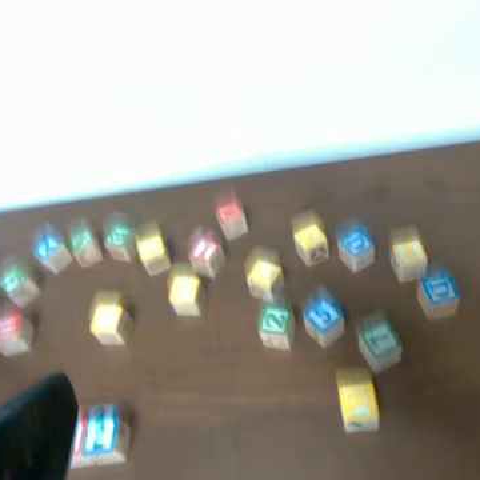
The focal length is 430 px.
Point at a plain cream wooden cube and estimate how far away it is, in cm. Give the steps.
Pixel: (111, 319)
Edges: (91, 318), (128, 318)
Size in the image = 128 - 91 = 37 px
True size ≈ 3.9 cm
Depth = focal length * true size / size in the image = 430 * 3.9 / 37 = 45.3 cm
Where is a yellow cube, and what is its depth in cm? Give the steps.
Pixel: (359, 407)
Edges: (353, 368), (362, 429)
Size in the image = sqrt((362 - 353)^2 + (429 - 368)^2) = 62 px
True size ≈ 5.8 cm
Depth = focal length * true size / size in the image = 430 * 5.8 / 62 = 40.2 cm
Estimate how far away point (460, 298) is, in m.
0.474
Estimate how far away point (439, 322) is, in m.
0.453
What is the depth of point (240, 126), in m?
0.587
